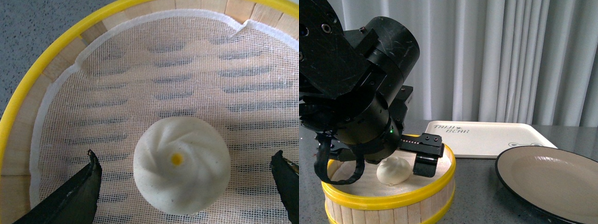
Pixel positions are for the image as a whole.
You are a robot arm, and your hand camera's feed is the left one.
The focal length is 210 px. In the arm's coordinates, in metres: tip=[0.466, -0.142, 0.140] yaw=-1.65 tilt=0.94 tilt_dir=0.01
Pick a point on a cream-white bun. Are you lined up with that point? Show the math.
Cream-white bun: pixel (180, 163)
Where the gripper would land if lowered vertically: (182, 163)
Offset right in the image ≈ -0.001 m
Offset up in the image ≈ 0.000 m
Image right, in the arm's axes = (cos(yaw), sin(yaw)) = (cos(-1.65), sin(-1.65)) = (-0.079, -0.997)
Image up, in the arm's axes = (-sin(yaw), cos(yaw)) = (0.997, -0.079)
Move = offset right × image right + offset up × image up = -0.001 × (-0.079, -0.997) + 0.000 × (0.997, -0.079) = (0.000, 0.001) m
New position = tip + move = (0.466, -0.142) + (0.000, 0.001) = (0.466, -0.141) m
Distance to move = √(0.000² + 0.001²) = 0.001 m
Lined up (within 0.02 m)? 0.001 < 0.02, so yes
